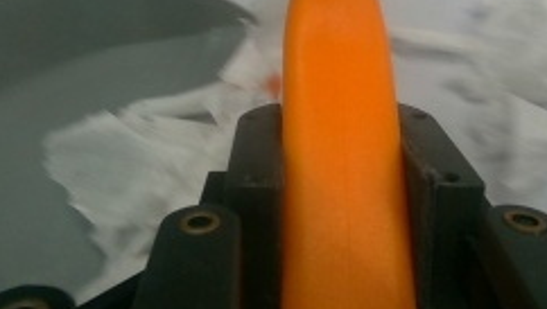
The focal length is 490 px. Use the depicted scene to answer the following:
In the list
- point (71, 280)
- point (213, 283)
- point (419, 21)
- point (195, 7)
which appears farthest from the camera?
point (195, 7)

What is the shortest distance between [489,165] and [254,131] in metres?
0.10

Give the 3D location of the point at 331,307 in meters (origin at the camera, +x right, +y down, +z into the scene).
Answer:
(0.009, 0.024, 0.078)

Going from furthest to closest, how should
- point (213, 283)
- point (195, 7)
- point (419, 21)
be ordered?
1. point (195, 7)
2. point (419, 21)
3. point (213, 283)

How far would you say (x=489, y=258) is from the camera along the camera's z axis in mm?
69

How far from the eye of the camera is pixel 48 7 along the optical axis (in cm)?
24.0

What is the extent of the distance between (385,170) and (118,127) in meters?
0.14

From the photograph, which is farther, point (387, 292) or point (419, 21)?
point (419, 21)

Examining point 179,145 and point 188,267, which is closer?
point 188,267

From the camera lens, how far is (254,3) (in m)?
0.22

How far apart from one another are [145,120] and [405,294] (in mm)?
146

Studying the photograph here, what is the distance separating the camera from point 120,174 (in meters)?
0.19

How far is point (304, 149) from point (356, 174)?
1.0cm

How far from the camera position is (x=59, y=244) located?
0.18m

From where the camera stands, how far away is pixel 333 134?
0.09 m

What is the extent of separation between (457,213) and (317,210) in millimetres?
22

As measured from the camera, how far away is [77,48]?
0.23 m

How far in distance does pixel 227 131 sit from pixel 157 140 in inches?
1.11

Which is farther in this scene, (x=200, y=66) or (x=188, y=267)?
(x=200, y=66)

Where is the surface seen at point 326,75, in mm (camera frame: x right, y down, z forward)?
(10, -15, 94)

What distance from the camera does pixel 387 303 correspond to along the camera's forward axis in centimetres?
7.8

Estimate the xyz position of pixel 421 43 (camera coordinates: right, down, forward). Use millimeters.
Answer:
(60, -45, 193)

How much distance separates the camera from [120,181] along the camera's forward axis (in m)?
0.19
